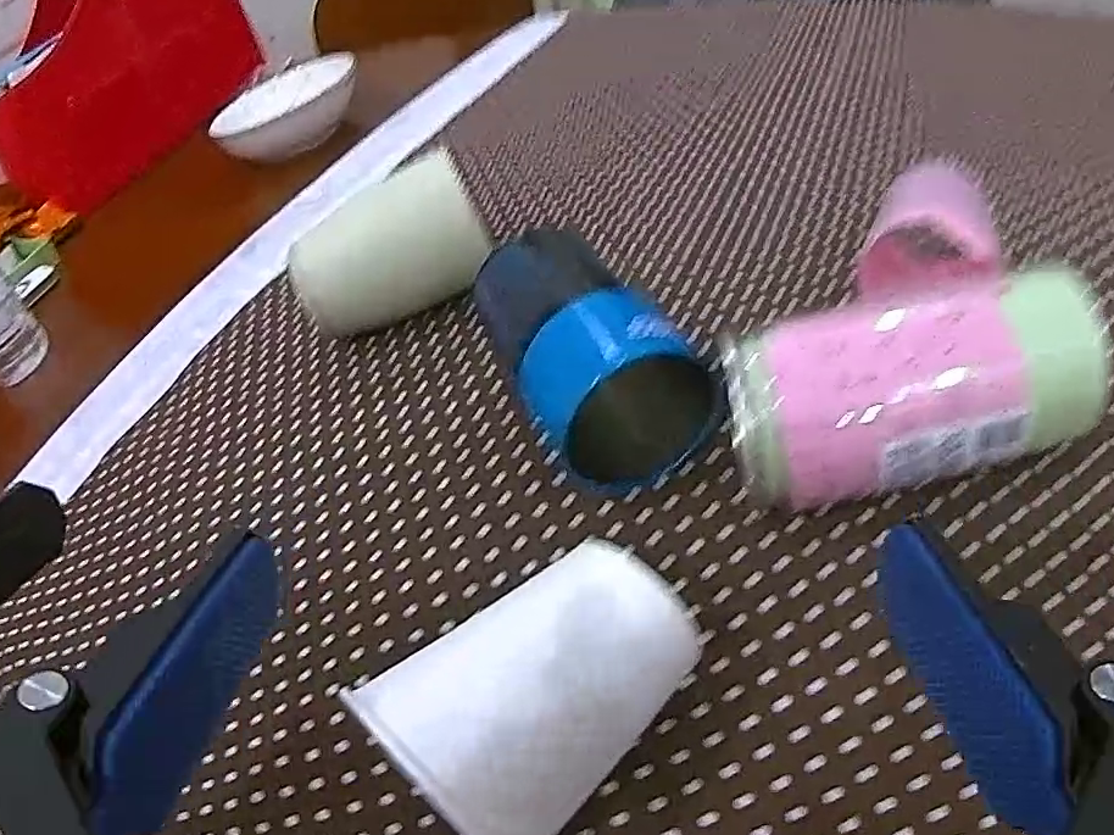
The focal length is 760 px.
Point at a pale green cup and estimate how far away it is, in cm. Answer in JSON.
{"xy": [393, 261], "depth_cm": 38.2}
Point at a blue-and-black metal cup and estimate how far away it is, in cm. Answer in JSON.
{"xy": [600, 360], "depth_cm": 25.5}
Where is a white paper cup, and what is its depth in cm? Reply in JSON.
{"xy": [524, 713], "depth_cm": 16.8}
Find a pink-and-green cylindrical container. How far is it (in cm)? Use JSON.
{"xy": [917, 396], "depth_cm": 21.5}
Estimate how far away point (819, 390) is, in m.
0.22
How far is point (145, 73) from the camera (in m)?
0.85
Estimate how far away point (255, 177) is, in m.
0.69
